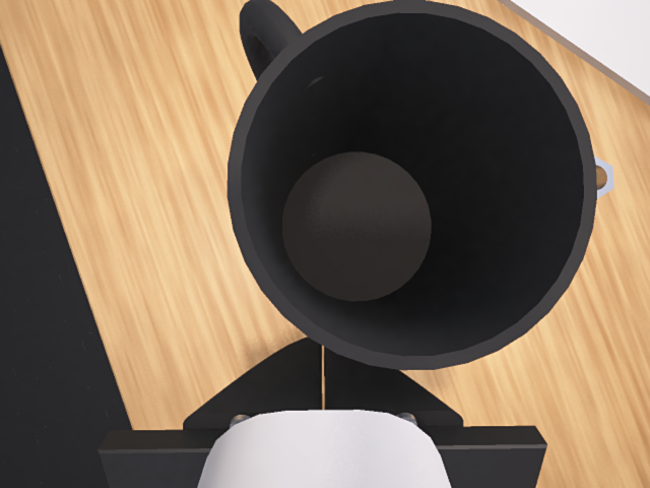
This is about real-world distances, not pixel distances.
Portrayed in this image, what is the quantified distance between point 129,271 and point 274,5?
0.14 metres

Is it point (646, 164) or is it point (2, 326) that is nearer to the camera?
point (646, 164)

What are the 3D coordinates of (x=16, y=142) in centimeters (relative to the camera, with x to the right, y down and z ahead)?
(-70.1, -23.0, 84.7)

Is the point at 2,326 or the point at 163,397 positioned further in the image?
the point at 2,326

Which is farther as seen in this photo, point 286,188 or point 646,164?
point 646,164

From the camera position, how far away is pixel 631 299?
0.637ft

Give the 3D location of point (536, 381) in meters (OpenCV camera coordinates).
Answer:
(0.108, 0.071, 0.191)

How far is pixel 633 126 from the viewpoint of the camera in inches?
7.81

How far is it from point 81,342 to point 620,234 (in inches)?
38.24

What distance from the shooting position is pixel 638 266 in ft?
0.64

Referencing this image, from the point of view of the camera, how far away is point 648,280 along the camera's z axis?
195 mm

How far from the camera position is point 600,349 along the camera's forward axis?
0.19 metres

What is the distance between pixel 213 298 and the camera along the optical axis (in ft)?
0.61

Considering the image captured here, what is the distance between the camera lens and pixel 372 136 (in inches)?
6.49

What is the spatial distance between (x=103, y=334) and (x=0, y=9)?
174 mm

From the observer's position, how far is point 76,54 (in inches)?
7.50

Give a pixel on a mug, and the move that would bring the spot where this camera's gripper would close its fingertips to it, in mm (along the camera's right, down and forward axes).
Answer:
[407,180], offset (43, -69, 59)

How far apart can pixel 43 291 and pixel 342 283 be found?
915 mm
